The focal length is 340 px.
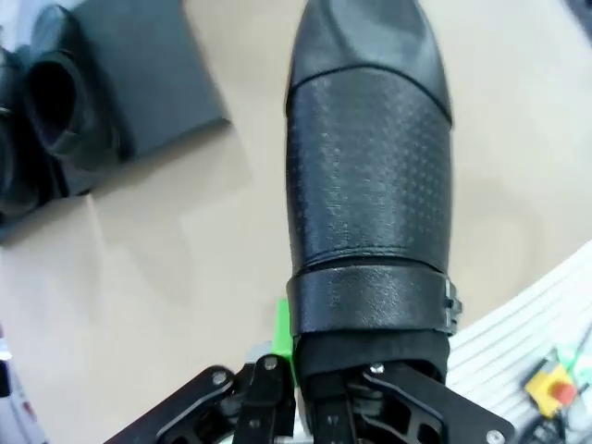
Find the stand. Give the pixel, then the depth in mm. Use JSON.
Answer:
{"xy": [153, 75], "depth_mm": 331}

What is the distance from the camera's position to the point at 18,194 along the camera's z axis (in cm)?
28.5

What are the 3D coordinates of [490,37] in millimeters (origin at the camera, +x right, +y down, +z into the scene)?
(303, -300, 406)

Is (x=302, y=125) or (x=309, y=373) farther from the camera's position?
(x=302, y=125)

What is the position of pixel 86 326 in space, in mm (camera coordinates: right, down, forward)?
(-291, 135, 384)

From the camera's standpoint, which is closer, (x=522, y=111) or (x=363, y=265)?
(x=363, y=265)

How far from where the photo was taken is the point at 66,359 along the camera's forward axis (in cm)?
37.8

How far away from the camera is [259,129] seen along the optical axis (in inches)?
15.86

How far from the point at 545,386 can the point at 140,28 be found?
2.652 feet

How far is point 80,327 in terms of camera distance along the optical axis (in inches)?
15.11

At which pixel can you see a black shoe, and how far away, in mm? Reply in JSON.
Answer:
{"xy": [370, 185], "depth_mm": 112}

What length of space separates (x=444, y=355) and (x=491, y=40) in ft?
1.71

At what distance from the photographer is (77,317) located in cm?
38.5

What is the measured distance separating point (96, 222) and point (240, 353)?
0.26 m

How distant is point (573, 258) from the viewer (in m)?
0.50

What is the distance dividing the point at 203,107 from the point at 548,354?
699 mm

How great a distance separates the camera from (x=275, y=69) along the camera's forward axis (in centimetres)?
41.0

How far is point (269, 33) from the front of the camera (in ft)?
1.36
